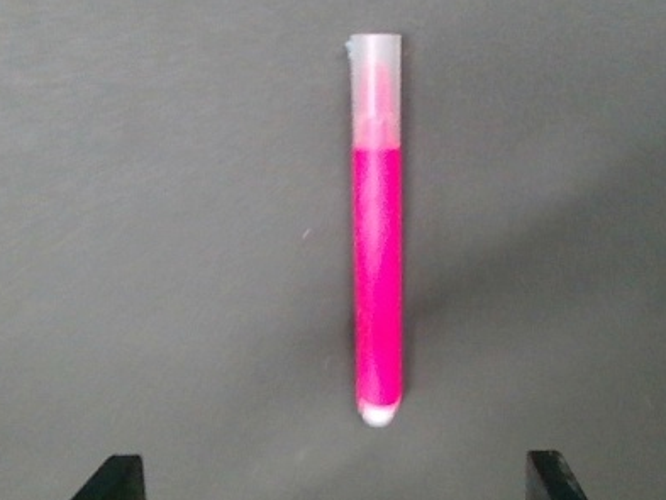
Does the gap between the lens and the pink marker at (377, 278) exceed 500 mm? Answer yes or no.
No

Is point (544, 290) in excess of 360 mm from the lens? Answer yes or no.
No

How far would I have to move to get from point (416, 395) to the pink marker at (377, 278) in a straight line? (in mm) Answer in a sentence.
The real-world distance between point (416, 395) and the pink marker at (377, 278) is approximately 54 mm.

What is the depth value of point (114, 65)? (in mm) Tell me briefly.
The scene depth at point (114, 65) is 216 mm.

